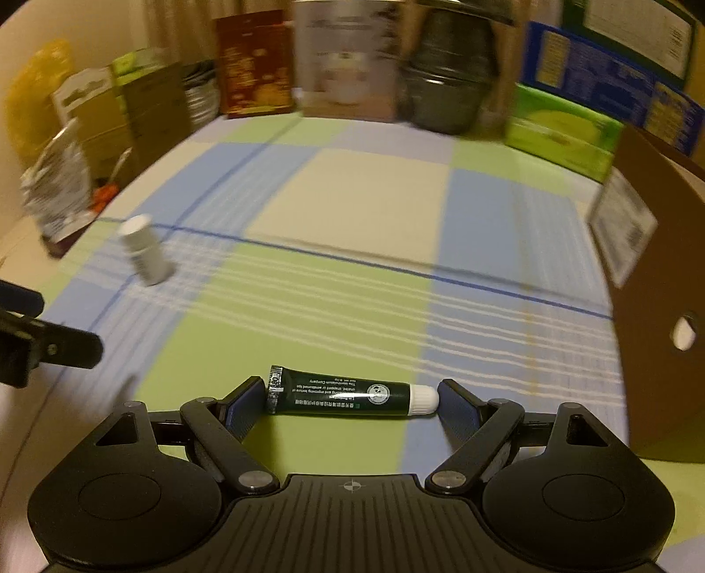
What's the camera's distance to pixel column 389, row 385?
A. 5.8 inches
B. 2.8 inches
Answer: A
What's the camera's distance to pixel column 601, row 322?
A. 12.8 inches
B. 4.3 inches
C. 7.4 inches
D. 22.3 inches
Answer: C
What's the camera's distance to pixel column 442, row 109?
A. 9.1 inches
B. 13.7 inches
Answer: B
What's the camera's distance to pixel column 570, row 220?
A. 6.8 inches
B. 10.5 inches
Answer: B
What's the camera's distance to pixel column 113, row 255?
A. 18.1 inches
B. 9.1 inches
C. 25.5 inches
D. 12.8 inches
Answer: B
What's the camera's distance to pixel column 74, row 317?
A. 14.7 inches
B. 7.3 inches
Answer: B
